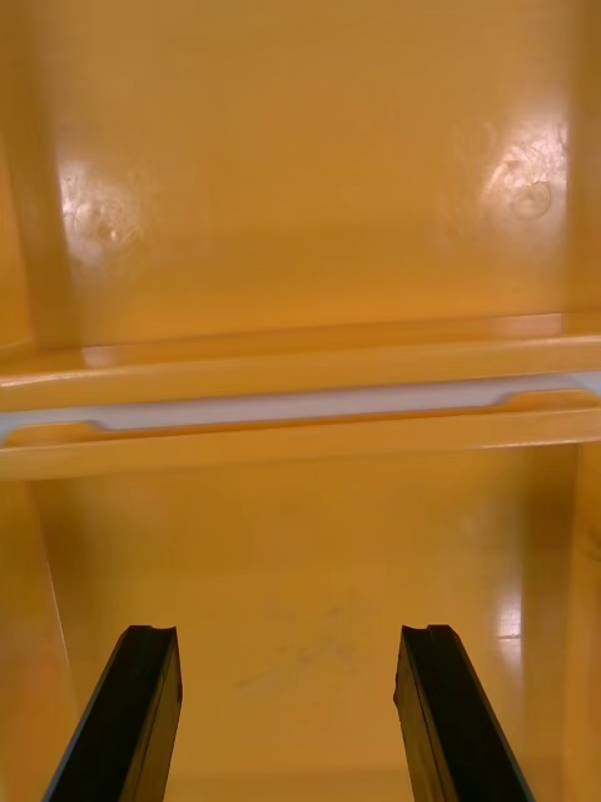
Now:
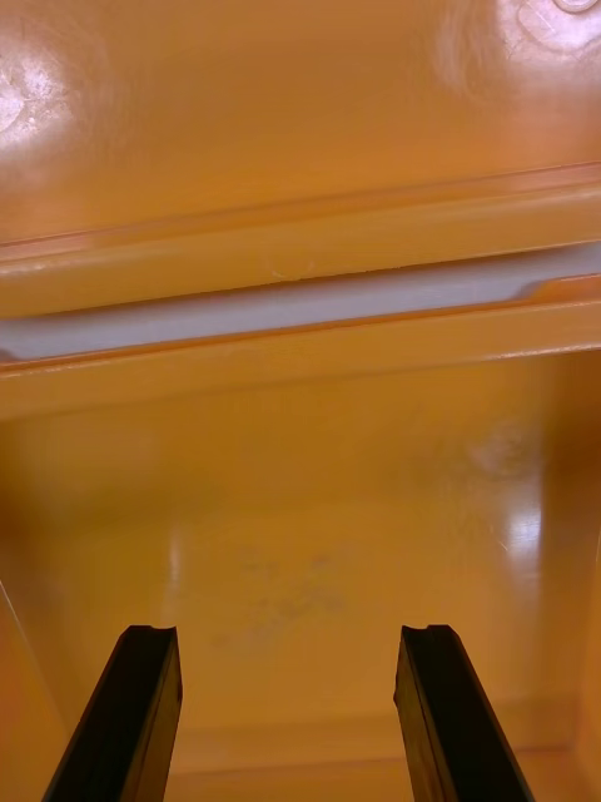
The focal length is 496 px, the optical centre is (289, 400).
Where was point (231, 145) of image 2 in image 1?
[288, 285]
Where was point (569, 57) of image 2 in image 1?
[527, 241]
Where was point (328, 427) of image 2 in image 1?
[347, 497]
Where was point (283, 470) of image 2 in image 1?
[309, 531]
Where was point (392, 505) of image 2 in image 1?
[397, 566]
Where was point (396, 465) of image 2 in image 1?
[401, 531]
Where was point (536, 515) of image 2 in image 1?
[516, 582]
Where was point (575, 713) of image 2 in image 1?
[560, 779]
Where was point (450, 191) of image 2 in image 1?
[445, 324]
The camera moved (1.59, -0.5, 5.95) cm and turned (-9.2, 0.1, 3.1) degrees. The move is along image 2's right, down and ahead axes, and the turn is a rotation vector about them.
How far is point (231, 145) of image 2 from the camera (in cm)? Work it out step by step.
Same point in image 1: (288, 285)
Lens distortion: small
With the camera's turn undone = (288, 285) rotated by (9.2, -0.1, -3.1) degrees = (278, 197)
Disparity in y = 197 - 145 = 52 px
Pixels from centre = 197 - 400 = -203 px
Depth = (focal length * move down - pixels from centre * move ahead) / disparity = (496 * (-0.5) - (-203) * 5.95) / 52 = (-248 - (-1207.85)) / 52 = 959.85 / 52 = 18.5 cm
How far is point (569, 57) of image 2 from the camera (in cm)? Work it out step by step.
Same point in image 1: (527, 241)
Lens distortion: small
With the camera's turn undone = (527, 241) rotated by (9.2, -0.1, -3.1) degrees = (531, 134)
Disparity in y = 134 - 57 = 77 px
Pixels from centre = 134 - 400 = -266 px
Depth = (focal length * move down - pixels from centre * move ahead) / disparity = (496 * (-0.5) - (-266) * 5.95) / 77 = (-248 - (-1582.7)) / 77 = 1334.7 / 77 = 17.3 cm
